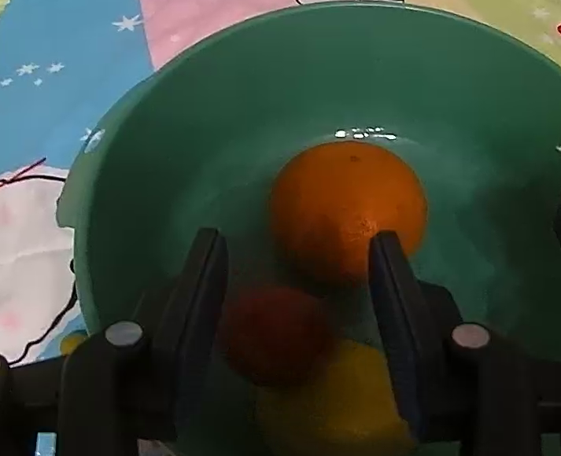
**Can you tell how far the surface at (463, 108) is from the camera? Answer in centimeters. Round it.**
22

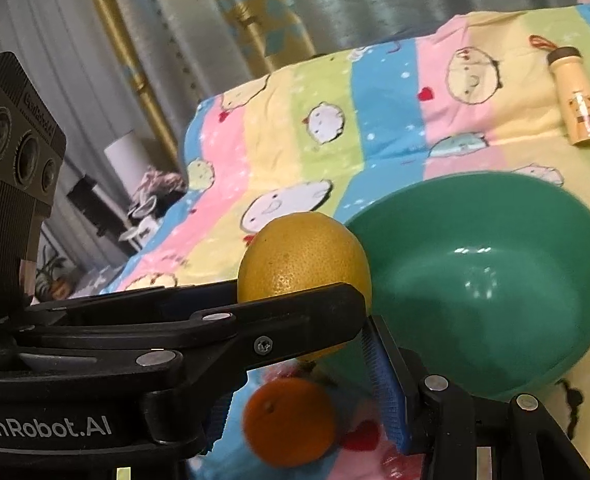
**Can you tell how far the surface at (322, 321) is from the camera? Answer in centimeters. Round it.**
9

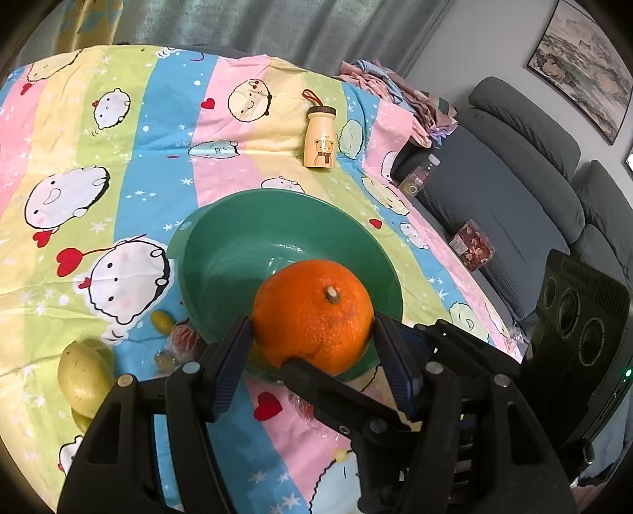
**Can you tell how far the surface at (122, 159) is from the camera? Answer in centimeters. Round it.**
30

